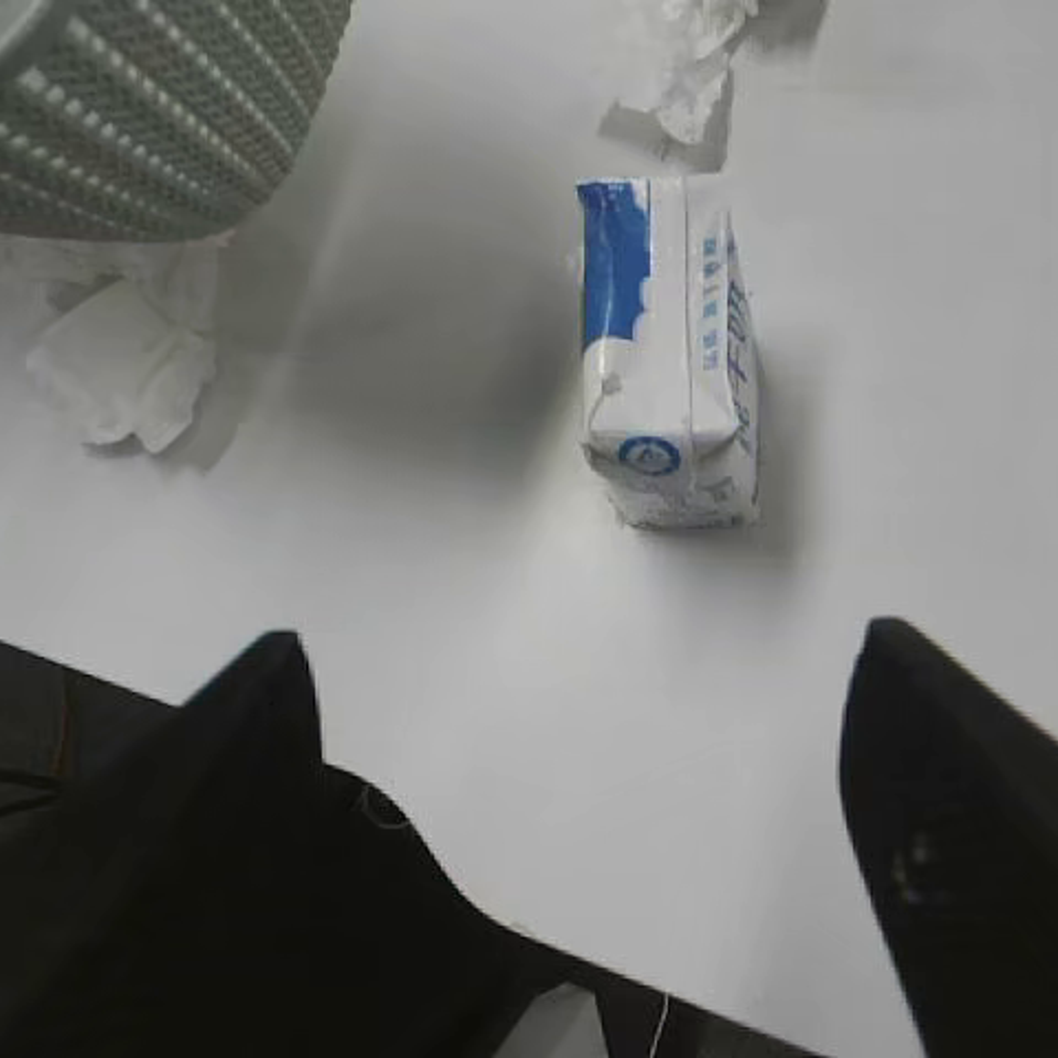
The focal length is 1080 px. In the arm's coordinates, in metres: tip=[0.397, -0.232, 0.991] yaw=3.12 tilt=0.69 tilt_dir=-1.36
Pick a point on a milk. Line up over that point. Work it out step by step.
Milk: pixel (668, 355)
Where the gripper would land: (698, 735)
Gap right in the picture ≈ 0.003 m
Gap up in the picture ≈ 0.076 m
Picture right, in the arm's axes = (cos(yaw), sin(yaw)) = (cos(3.12), sin(3.12)) = (-1.000, 0.022)
Picture up, in the arm's axes = (-sin(yaw), cos(yaw)) = (-0.022, -1.000)
Move = gap right * picture right + gap up * picture up = 0.003 * (-1.000, 0.022) + 0.076 * (-0.022, -1.000) = (-0.005, -0.076) m
New position = tip + move = (0.397, -0.232) + (-0.005, -0.076) = (0.392, -0.308) m
Distance to move = sqrt((-0.005)^2 + (-0.076)^2) = 0.076 m
Lined up already (within 0.02 m)? 0.076 >= 0.02, so no
